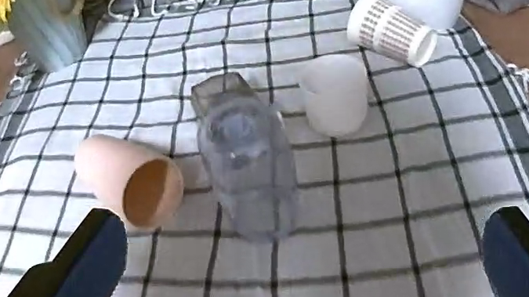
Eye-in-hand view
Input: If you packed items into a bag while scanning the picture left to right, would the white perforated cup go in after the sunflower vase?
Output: yes
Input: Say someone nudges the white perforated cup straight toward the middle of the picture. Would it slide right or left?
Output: left
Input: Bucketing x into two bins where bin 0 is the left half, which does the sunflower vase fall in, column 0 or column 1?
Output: column 0
